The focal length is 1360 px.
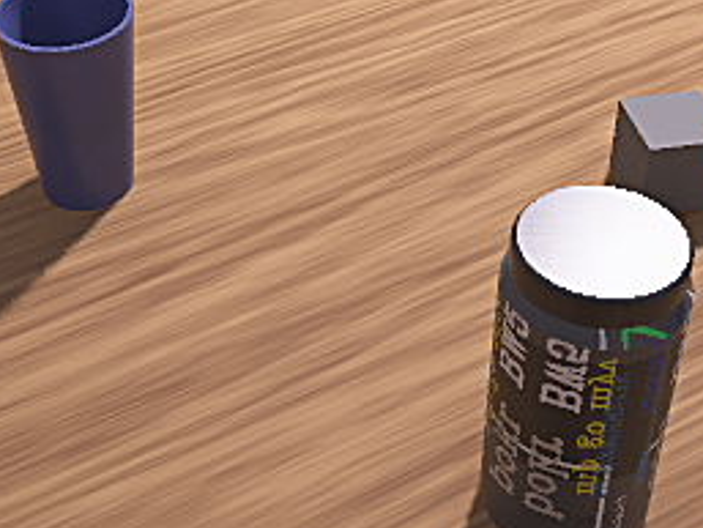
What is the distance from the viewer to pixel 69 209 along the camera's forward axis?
709mm

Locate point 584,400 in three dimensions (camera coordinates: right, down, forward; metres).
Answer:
(0.081, 0.047, 0.484)

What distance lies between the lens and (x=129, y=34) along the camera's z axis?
25.76 inches

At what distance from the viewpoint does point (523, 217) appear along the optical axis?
486 millimetres

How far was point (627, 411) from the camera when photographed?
0.490m

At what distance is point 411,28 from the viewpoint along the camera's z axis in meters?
0.840

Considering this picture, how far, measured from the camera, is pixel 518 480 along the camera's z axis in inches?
20.78

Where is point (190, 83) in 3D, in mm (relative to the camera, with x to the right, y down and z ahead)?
(-96, -107, 796)

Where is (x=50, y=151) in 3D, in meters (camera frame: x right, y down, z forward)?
(-0.153, -0.057, 0.679)

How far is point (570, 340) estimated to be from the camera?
0.469m

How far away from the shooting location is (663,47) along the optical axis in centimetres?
82.4

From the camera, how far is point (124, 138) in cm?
69.1
